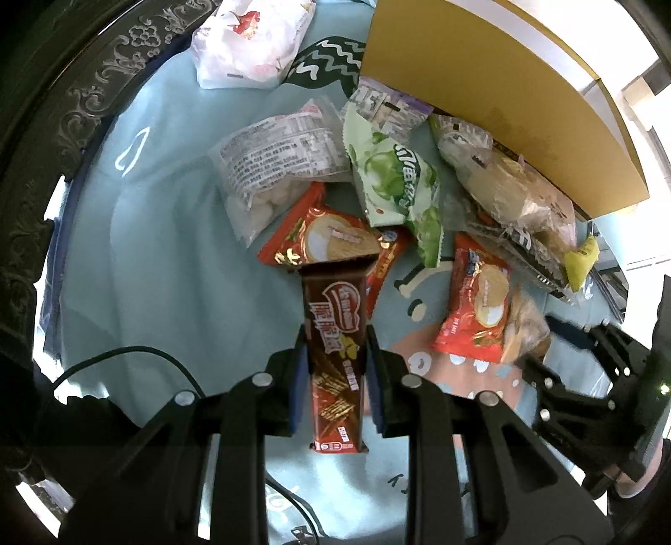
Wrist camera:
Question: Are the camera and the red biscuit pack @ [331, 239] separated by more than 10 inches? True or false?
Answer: false

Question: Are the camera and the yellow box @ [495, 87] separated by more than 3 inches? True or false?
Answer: true

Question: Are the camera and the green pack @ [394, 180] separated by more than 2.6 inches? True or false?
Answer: true

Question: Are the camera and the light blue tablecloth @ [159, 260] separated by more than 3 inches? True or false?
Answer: true

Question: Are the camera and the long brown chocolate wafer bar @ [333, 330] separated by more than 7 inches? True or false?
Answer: false

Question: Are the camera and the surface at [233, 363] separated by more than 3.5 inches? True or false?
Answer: true

